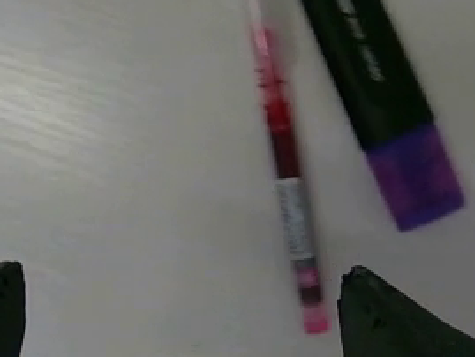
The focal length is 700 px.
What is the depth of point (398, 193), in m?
0.239
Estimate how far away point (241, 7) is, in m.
0.244
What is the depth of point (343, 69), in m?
0.234
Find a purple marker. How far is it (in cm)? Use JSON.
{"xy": [373, 73], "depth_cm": 23.1}
